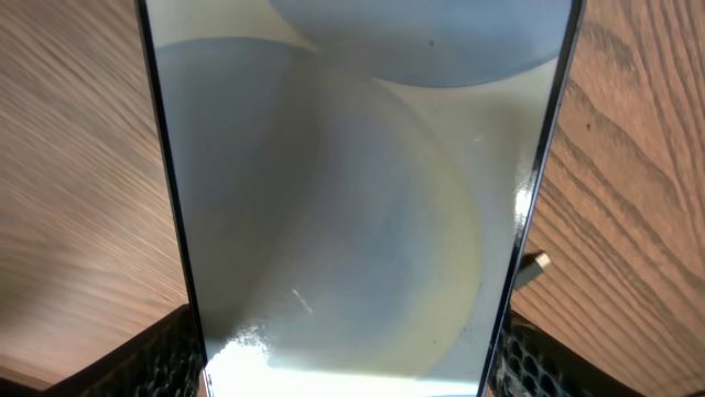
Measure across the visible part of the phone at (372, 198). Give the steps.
Physical size ≈ 7.2 cm
Edge pixels: (171, 198), (534, 198)
Apparent size = 534 − 171 = 363 px
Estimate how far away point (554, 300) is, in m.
0.236
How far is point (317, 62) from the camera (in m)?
0.061
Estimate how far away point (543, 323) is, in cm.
25.2
